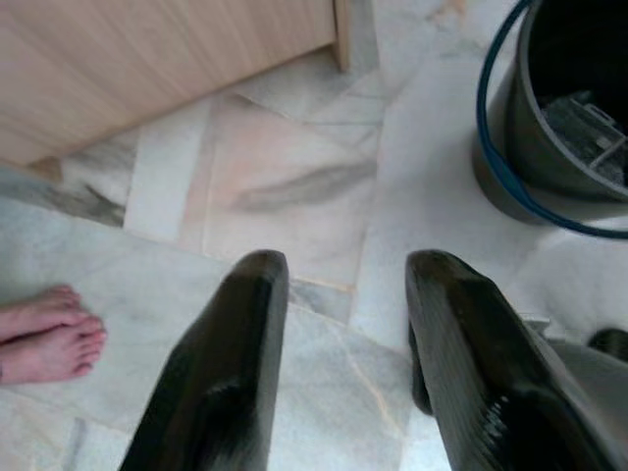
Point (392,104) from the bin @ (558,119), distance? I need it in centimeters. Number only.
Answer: 25.1
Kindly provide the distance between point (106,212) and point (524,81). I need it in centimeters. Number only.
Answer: 66.9
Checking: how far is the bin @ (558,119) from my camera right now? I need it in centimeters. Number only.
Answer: 59.8
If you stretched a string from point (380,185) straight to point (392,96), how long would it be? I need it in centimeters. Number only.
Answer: 15.4
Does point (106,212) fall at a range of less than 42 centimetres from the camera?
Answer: no
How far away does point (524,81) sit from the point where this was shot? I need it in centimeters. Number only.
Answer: 36.8
